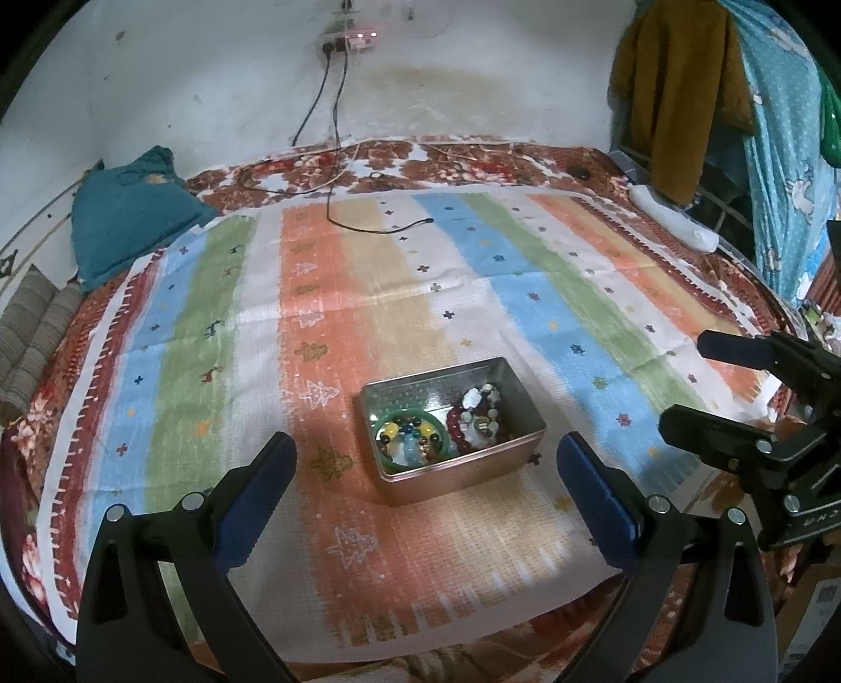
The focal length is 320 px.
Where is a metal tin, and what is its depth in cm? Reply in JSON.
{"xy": [433, 392], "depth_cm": 31.3}
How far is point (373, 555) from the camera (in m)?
0.220
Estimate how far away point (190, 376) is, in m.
0.328
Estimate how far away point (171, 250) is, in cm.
51.1
